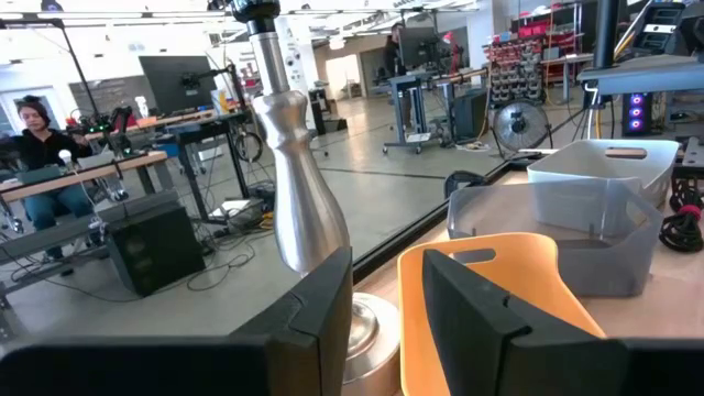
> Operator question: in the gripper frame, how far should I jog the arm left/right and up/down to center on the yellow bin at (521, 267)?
Move 5.5in to the right and 4.3in down.
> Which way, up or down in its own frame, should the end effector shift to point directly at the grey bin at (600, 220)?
The gripper should go down.
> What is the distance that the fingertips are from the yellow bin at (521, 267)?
About 10.1in straight-line.
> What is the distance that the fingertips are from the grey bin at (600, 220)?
About 17.5in straight-line.
